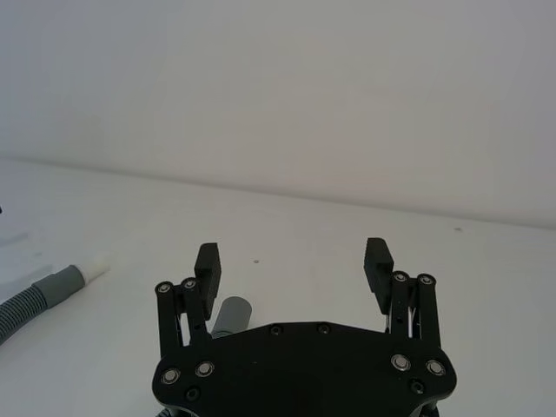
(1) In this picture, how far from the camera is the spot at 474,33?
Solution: 36 cm
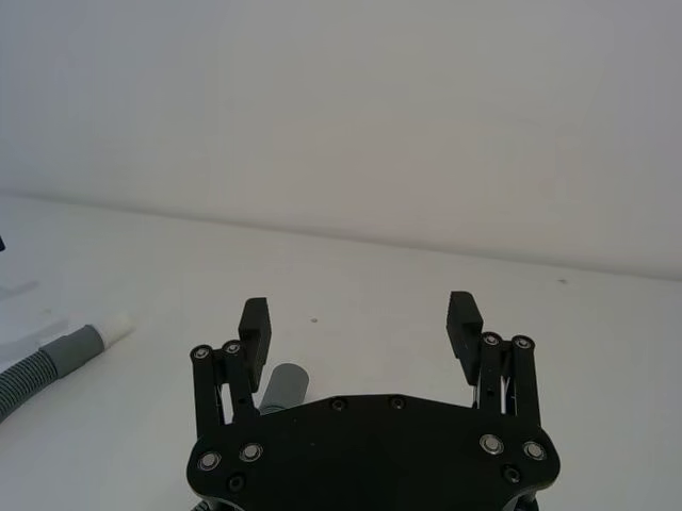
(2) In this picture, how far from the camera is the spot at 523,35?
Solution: 37 cm
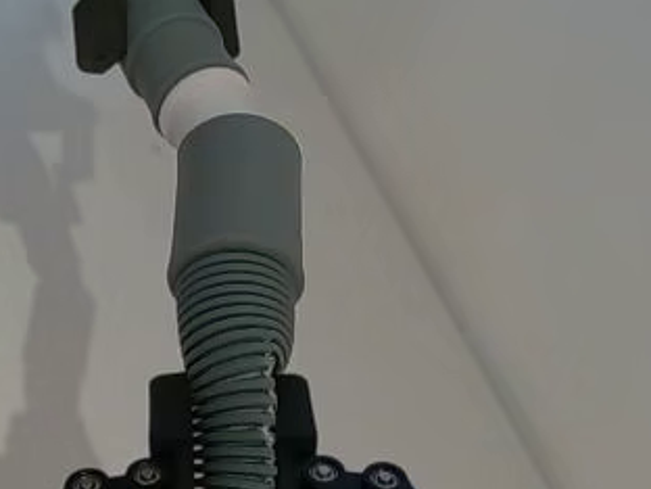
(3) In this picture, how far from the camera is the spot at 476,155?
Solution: 61 cm
